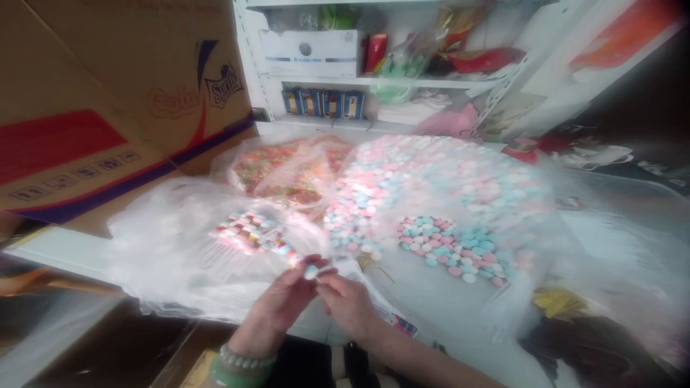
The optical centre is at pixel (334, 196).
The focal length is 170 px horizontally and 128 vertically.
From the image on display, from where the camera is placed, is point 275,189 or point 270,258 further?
point 275,189

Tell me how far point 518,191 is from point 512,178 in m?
0.048

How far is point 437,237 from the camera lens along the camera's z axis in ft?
1.495

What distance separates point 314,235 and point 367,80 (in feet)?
3.267

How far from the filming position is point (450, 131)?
753 mm

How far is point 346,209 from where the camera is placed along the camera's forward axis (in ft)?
1.615

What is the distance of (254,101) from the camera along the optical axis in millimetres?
1367

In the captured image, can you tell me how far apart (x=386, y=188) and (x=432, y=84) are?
788 millimetres

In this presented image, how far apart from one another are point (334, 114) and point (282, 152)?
77.3 cm

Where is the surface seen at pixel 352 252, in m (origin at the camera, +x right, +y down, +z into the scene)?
(0.045, 0.190, 0.440)

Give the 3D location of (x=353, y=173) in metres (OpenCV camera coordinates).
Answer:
(0.057, -0.096, 0.539)

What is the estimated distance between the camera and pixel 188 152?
52.7 cm

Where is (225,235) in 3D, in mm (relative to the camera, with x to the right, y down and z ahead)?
(-272, 130, 423)

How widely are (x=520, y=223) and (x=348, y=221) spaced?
41.8 cm

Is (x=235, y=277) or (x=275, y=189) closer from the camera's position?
(x=235, y=277)

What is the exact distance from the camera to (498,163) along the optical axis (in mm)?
458

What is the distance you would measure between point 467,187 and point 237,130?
84.2 cm

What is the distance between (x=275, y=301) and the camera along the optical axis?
247mm

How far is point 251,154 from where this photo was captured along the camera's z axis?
2.089 ft

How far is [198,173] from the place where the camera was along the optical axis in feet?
1.949

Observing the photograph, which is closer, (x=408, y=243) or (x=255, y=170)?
(x=408, y=243)
